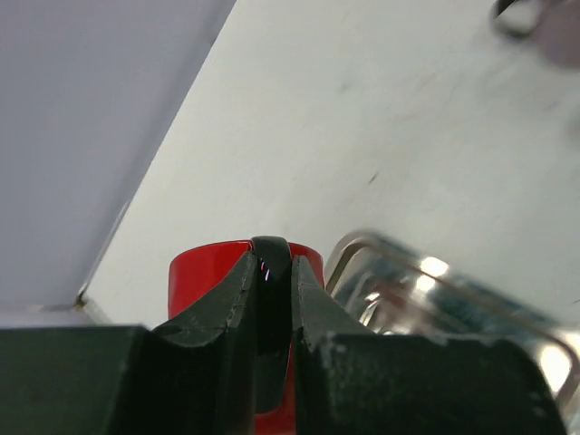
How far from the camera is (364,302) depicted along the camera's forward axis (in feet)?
1.29

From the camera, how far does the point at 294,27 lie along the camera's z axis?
50.4 cm

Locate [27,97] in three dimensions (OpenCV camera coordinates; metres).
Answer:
(-0.320, -0.152, 0.432)

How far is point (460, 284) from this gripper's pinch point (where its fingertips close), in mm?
275

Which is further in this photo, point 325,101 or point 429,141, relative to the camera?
point 325,101

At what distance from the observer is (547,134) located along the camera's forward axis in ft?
1.12

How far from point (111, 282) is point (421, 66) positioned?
552mm

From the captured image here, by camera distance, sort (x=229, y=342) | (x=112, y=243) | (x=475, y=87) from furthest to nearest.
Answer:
(x=112, y=243) → (x=475, y=87) → (x=229, y=342)

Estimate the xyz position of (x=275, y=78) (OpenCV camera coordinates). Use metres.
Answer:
(-0.017, -0.203, 0.503)

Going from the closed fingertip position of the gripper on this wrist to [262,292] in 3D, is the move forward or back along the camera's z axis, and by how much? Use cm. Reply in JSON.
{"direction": "back", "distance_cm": 2.3}

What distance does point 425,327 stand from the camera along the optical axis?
1.187ft

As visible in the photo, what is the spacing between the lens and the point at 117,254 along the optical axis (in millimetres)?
586

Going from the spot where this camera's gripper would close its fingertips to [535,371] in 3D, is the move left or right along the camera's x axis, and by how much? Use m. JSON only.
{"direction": "right", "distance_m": 0.027}

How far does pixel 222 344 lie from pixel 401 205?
1.174 ft

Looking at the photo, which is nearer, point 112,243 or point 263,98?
point 263,98

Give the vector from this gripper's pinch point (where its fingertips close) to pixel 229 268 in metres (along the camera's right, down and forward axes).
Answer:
(-0.020, 0.003, 0.006)

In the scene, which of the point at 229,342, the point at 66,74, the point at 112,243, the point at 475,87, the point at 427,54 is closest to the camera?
the point at 229,342

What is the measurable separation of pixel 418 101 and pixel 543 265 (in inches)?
8.38

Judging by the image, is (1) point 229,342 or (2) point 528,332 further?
(2) point 528,332

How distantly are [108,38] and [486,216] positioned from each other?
51.3 cm

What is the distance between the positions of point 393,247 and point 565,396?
0.633 feet

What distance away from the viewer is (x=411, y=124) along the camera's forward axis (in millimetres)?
405

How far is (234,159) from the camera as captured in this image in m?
0.51

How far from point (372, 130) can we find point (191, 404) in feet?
1.35

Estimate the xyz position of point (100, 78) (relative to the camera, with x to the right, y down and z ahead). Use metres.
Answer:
(-0.260, -0.198, 0.487)

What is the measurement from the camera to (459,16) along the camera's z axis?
1.313ft

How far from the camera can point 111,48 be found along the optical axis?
47.9 cm
